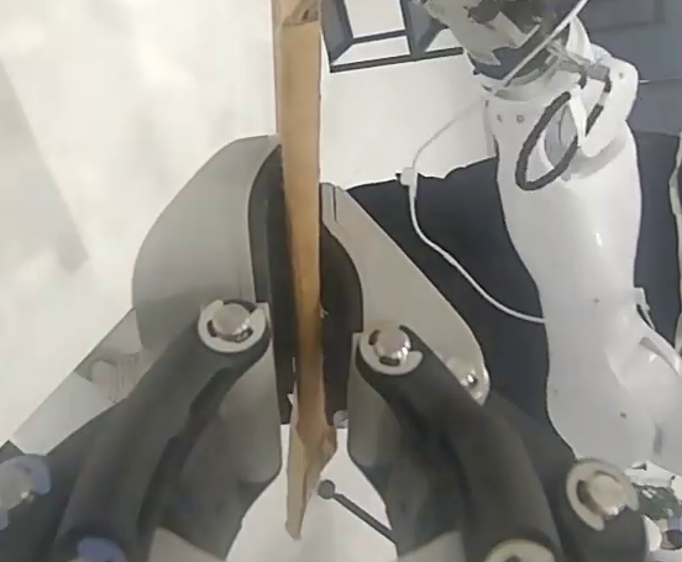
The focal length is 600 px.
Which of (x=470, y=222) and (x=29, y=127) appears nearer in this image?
(x=29, y=127)

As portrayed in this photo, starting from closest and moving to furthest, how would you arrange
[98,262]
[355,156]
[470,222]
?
[98,262], [470,222], [355,156]

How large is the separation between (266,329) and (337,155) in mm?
2276

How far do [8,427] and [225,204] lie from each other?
0.759 ft

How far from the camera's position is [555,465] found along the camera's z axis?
0.274ft

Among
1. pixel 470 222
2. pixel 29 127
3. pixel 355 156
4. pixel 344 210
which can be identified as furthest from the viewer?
pixel 355 156

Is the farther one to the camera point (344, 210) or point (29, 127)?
point (29, 127)

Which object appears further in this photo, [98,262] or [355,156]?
[355,156]

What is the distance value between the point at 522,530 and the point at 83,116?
0.31 m

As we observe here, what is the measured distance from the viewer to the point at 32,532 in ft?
0.22

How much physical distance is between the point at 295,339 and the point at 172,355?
0.115 feet

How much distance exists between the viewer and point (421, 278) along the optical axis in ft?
0.36

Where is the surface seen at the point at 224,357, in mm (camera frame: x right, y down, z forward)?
(-17, 11, 89)

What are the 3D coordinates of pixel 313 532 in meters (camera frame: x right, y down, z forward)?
(-0.096, 0.844, 2.104)

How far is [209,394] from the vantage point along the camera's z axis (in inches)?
3.35

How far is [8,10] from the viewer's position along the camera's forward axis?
0.26 meters

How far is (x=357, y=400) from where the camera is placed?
0.313ft

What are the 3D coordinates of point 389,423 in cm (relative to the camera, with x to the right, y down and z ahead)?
(0.7, 2.1, 9.1)

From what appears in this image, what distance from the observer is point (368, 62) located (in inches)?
78.26

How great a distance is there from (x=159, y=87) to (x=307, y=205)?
29.9 centimetres

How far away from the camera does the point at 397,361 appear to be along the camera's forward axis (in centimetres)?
9.2

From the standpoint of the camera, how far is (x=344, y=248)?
0.11m
